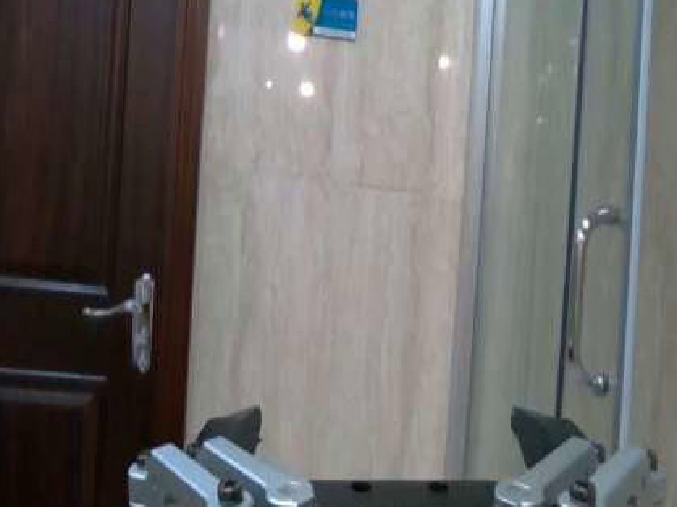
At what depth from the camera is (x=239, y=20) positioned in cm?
98.4

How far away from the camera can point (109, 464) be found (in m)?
1.078

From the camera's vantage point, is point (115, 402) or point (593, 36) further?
point (115, 402)

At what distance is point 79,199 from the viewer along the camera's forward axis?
1067 mm

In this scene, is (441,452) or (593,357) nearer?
(593,357)

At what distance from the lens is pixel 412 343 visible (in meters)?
1.003

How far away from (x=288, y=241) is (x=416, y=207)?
0.248 metres

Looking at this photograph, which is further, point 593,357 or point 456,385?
point 456,385

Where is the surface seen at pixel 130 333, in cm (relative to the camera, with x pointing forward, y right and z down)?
(107.2, -41.9, 12.1)

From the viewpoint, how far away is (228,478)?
0.145m

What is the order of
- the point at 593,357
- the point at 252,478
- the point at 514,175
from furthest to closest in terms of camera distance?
the point at 514,175 > the point at 593,357 > the point at 252,478

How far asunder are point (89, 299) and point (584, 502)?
43.09 inches

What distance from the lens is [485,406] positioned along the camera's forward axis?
0.980 meters

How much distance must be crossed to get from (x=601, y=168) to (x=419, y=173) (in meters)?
0.439

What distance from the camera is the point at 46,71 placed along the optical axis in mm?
1060

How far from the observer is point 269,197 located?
38.94 inches

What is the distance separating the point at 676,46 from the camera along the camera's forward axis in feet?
3.401

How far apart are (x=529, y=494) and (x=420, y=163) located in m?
0.894

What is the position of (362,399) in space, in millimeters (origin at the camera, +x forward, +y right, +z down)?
(1001, 47, 209)

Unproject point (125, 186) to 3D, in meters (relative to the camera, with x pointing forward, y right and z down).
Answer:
(1.069, -0.428, -0.102)

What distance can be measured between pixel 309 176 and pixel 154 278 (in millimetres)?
358

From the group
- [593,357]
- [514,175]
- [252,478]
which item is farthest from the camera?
[514,175]

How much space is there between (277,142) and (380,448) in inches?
18.84
